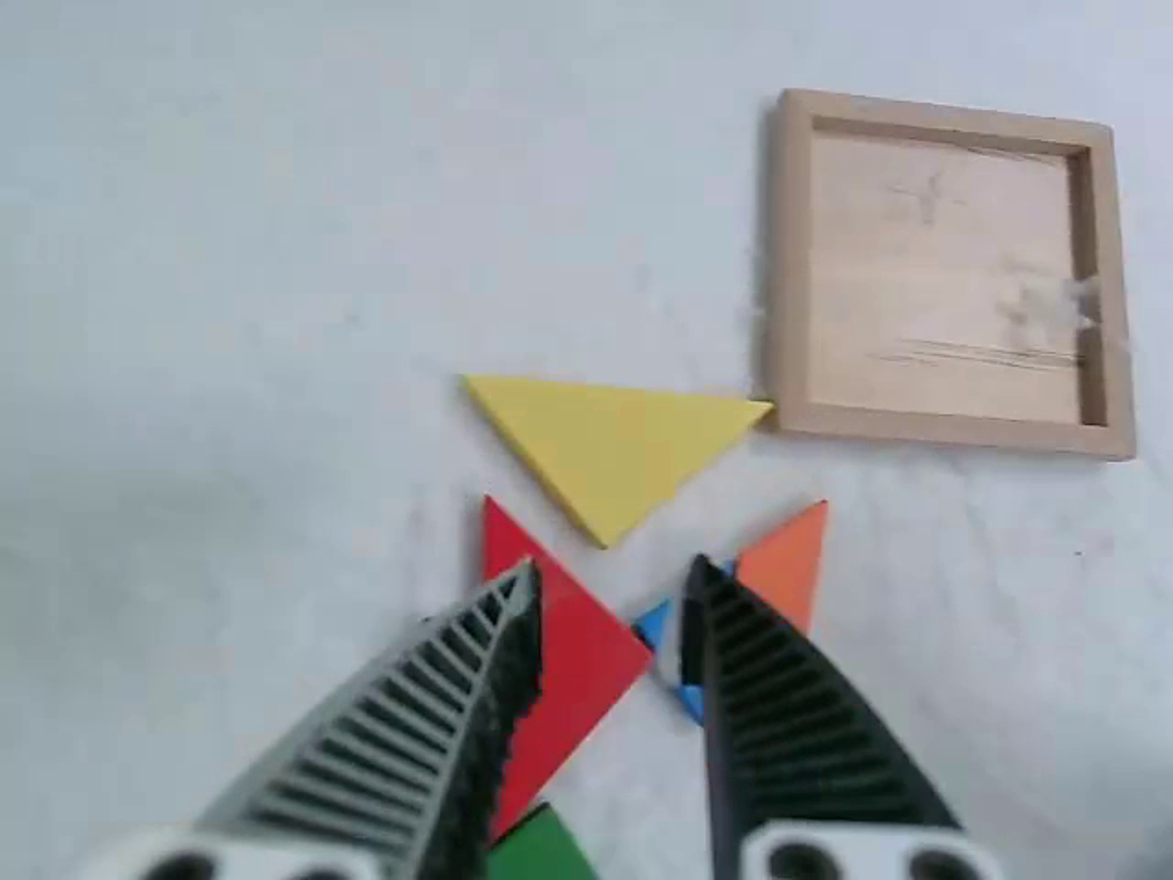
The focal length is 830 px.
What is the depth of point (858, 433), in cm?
26.3
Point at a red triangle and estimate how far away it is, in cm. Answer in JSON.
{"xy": [567, 670], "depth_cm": 23.1}
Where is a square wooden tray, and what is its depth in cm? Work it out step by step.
Pixel: (790, 259)
Opposite edges: (763, 259), (1124, 288)
Size in pixels = sqrt((1124 - 763)**2 + (288 - 259)**2) = 362 px
True size ~ 12.6 cm
Distance = focal length * true size / size in pixels = 830 * 12.6 / 362 = 28.9 cm
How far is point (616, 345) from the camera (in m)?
0.26
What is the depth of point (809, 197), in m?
0.28
